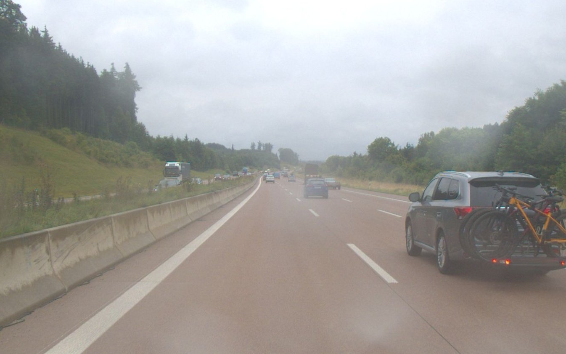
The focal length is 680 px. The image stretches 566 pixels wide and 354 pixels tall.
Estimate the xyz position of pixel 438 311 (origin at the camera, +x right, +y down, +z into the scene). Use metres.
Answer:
(1.80, 1.48, 7.82)

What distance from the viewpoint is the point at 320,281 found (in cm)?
1010

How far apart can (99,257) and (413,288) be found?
16.5ft

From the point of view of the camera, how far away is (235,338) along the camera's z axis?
656 centimetres

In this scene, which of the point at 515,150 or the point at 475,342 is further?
the point at 515,150

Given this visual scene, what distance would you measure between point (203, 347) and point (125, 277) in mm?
4460

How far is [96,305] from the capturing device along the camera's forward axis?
8122mm

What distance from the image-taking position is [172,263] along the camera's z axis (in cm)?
1220

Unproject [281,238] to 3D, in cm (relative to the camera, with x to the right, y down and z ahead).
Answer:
(-5, 149, 1745)

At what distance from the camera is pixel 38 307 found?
784 centimetres

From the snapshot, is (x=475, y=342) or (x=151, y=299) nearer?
(x=475, y=342)

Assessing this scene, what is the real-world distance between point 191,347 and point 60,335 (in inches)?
56.9

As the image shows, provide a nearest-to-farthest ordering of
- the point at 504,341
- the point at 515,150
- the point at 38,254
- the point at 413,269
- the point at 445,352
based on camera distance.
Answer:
the point at 445,352, the point at 504,341, the point at 38,254, the point at 413,269, the point at 515,150

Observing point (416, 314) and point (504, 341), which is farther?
point (416, 314)

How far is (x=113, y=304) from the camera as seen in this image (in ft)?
26.7

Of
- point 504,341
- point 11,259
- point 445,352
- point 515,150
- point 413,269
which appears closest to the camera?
point 445,352

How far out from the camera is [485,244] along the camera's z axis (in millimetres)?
9038

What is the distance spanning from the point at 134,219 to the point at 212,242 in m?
2.41

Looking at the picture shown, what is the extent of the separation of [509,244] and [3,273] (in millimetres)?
6119

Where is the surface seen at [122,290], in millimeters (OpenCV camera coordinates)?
(-2191, 1473, 9287)

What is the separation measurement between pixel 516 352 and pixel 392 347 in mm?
1107

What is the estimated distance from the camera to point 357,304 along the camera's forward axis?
27.0 ft

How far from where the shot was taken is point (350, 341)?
21.1 feet
